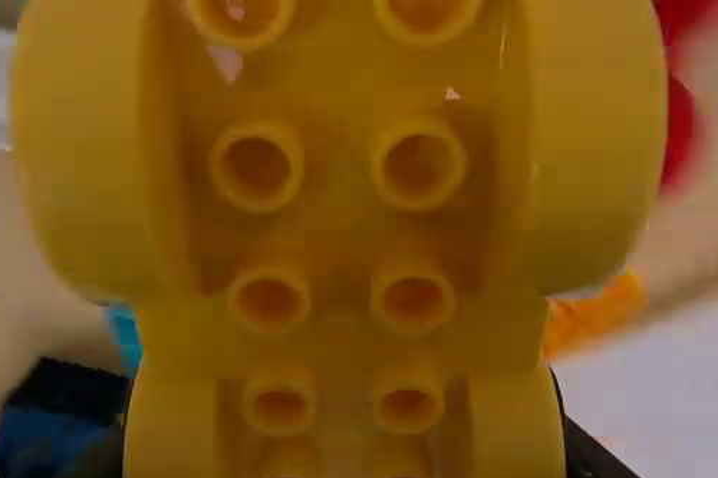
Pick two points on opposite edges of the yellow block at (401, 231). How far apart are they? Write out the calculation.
Actual size ≈ 6.1 cm
Opposite edges: (38, 231), (636, 231)
Apparent size = 636 − 38 = 598 px
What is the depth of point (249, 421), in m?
0.072
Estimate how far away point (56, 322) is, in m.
0.187
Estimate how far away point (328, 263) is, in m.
0.067
